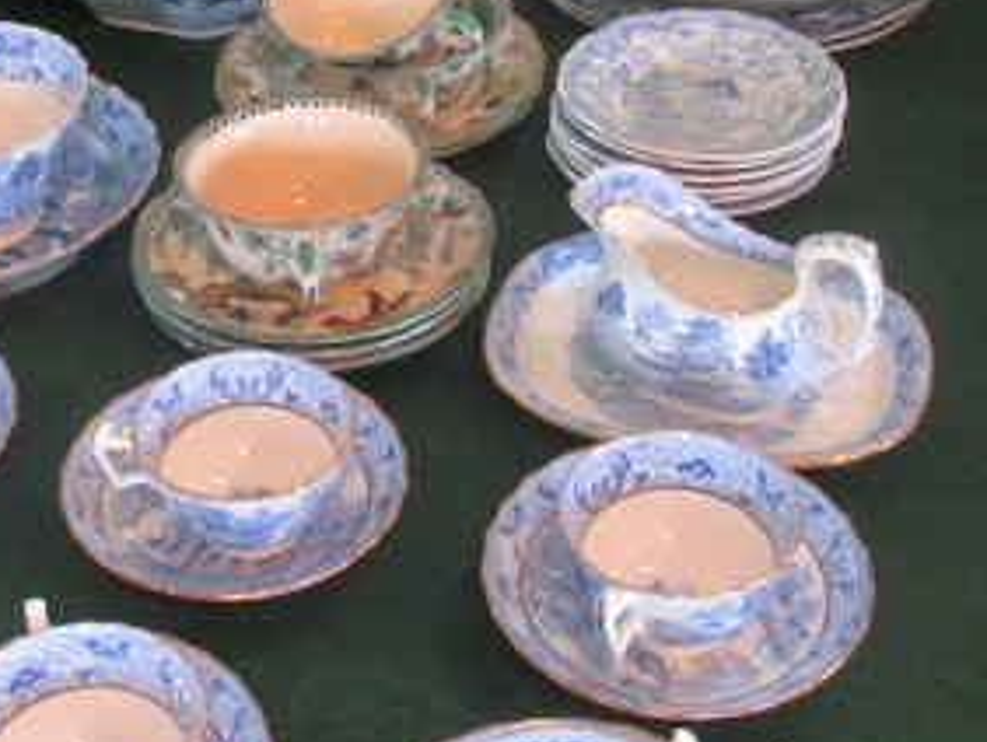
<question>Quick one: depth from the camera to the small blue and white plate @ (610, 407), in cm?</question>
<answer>115.3</answer>
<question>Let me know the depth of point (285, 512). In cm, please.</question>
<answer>107.4</answer>
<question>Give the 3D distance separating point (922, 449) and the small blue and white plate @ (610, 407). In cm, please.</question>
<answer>11.7</answer>
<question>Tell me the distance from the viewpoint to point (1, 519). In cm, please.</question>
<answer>114.4</answer>
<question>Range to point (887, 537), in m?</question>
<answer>1.095</answer>
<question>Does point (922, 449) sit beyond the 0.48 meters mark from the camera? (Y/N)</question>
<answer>Y</answer>
